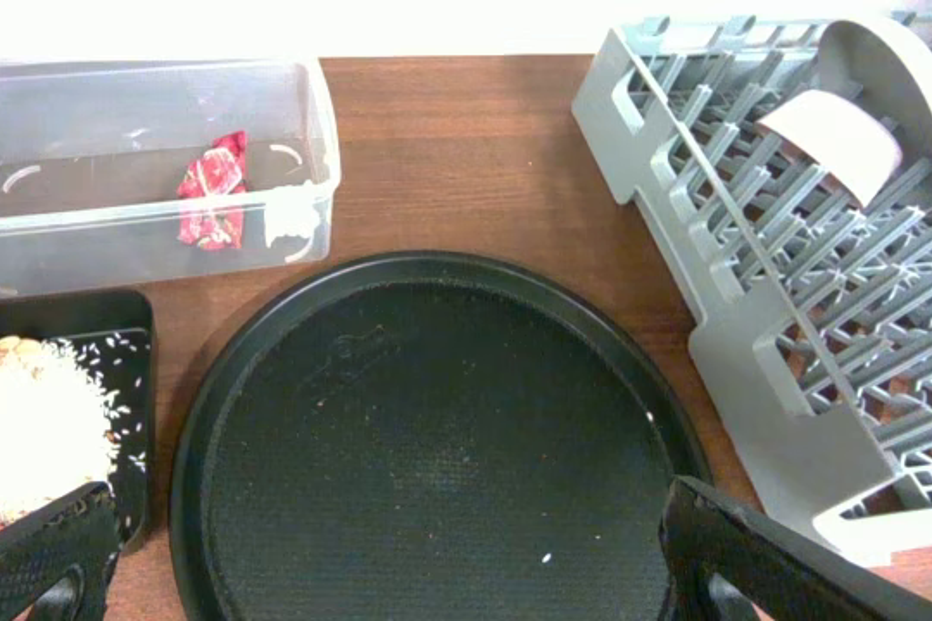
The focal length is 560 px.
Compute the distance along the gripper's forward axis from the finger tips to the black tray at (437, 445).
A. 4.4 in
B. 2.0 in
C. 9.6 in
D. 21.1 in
C. 9.6 in
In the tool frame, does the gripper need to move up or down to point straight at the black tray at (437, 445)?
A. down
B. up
A. down
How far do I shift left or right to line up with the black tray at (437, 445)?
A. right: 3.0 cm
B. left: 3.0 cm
A. right: 3.0 cm
